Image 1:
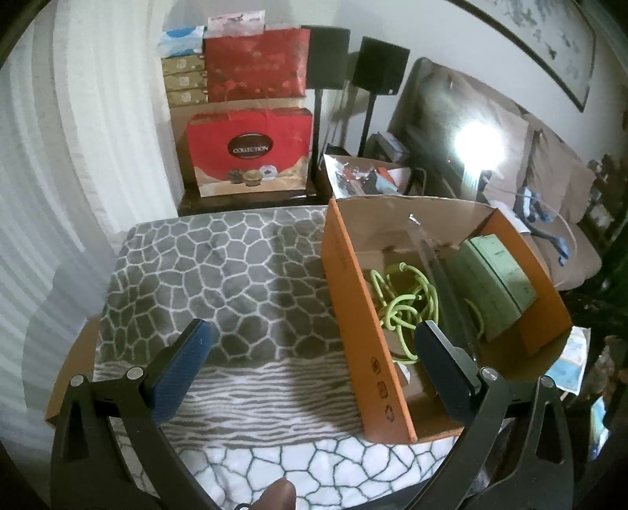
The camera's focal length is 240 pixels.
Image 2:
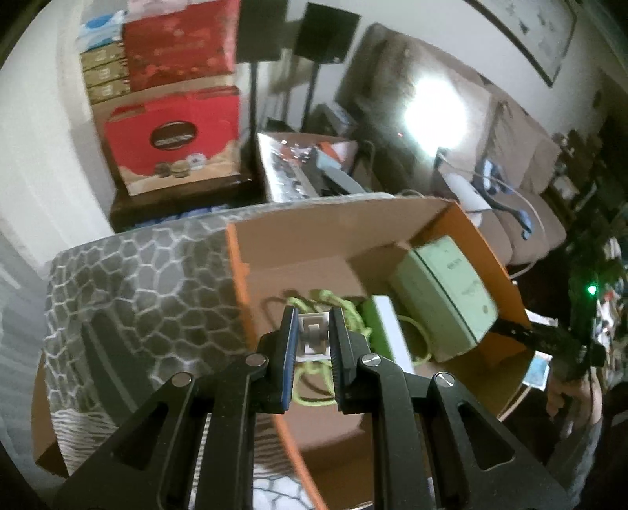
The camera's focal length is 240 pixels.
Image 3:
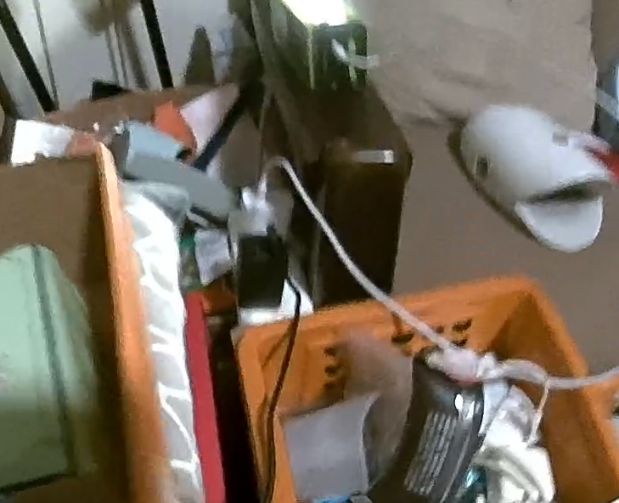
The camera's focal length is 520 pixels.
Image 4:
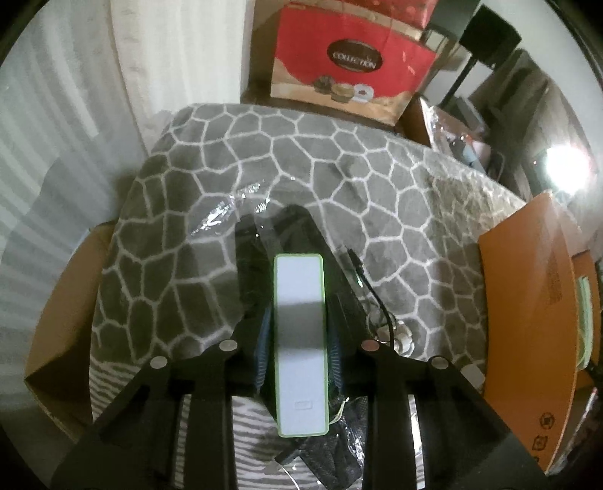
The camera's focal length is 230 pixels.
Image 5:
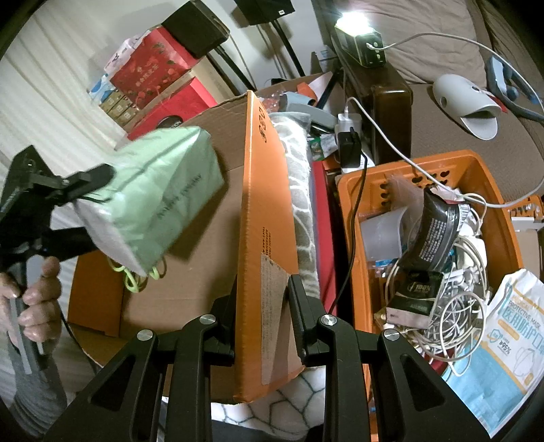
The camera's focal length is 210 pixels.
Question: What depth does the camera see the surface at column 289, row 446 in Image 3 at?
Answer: The camera is 0.308 meters from the surface at column 289, row 446 in Image 3.

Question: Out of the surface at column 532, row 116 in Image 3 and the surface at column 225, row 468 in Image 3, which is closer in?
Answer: the surface at column 225, row 468 in Image 3

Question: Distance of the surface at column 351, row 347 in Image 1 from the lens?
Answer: It's about 0.216 meters away.

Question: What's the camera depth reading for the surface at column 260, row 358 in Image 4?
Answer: 0.077 meters.

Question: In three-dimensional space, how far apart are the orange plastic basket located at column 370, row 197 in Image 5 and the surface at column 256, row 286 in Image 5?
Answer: About 0.255 meters apart.

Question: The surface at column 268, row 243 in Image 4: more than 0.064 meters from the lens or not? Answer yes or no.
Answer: yes

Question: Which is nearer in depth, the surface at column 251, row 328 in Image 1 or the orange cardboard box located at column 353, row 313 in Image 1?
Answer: The orange cardboard box located at column 353, row 313 in Image 1 is nearer.

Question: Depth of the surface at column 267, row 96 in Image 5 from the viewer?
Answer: It's 0.618 meters away.

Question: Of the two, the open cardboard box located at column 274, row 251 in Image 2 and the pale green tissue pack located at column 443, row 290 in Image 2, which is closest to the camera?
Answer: The pale green tissue pack, it seems.

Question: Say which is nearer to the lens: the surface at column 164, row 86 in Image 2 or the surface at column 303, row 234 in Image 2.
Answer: the surface at column 303, row 234 in Image 2

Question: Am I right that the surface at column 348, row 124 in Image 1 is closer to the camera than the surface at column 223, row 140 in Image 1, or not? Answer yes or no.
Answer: no

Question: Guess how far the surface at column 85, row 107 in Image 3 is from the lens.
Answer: Its depth is about 0.727 meters.

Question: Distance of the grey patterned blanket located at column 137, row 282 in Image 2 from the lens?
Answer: Somewhere near 0.234 meters.

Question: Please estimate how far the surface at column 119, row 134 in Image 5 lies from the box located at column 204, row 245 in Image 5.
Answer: Estimated: 0.770 meters.

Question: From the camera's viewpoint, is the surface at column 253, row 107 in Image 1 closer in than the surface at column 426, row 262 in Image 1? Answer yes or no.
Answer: no

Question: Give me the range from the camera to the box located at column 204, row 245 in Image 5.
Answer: I'd say 0.233 meters.

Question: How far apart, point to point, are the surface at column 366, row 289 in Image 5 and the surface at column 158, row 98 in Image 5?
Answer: About 0.805 meters apart.

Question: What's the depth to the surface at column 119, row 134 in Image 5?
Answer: 0.634 meters from the camera.

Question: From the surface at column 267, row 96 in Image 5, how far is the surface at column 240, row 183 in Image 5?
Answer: Around 0.535 meters.

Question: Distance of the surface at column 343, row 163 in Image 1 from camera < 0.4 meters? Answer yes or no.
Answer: no

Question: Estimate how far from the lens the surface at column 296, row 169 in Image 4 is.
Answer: Somewhere near 0.170 meters.

